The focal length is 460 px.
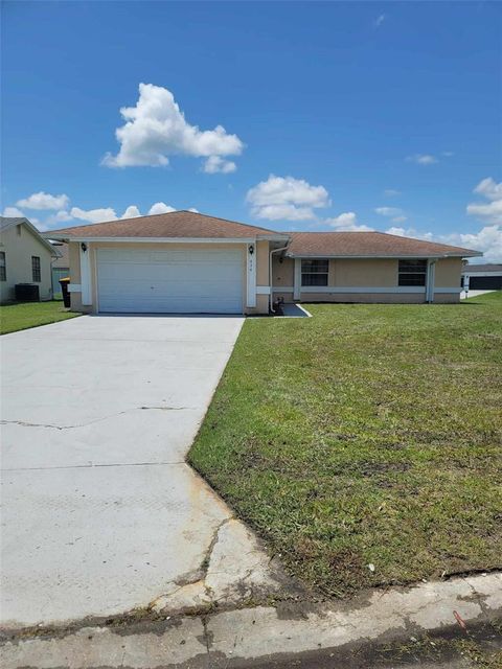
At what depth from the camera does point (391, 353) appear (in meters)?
8.34

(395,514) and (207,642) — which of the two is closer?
(207,642)

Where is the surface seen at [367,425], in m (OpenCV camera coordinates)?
(1.18, 0.93, 4.64)

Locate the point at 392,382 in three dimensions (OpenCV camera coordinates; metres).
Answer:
(1.99, 0.67, 6.41)

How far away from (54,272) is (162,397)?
124ft

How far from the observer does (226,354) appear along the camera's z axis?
8.86 m

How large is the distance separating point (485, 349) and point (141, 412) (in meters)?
6.37

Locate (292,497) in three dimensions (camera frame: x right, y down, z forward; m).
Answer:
(0.29, 1.14, 3.21)

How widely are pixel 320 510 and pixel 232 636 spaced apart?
3.53 feet

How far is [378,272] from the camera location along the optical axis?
931 inches

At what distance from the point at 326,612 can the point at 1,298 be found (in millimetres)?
23735

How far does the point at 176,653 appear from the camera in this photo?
2.05 meters

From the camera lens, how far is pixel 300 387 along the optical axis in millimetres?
6176

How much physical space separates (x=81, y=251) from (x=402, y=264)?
51.6ft

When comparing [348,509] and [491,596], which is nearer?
[491,596]

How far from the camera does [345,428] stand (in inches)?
180

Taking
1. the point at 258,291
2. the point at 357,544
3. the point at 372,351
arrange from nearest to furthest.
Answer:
the point at 357,544 → the point at 372,351 → the point at 258,291

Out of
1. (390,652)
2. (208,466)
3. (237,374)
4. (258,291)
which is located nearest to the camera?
(390,652)

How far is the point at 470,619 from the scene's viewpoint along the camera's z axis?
2.23 m

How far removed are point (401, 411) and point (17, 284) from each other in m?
23.1

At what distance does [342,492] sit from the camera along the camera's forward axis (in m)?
3.26

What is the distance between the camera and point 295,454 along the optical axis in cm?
391

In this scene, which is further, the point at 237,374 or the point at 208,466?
the point at 237,374
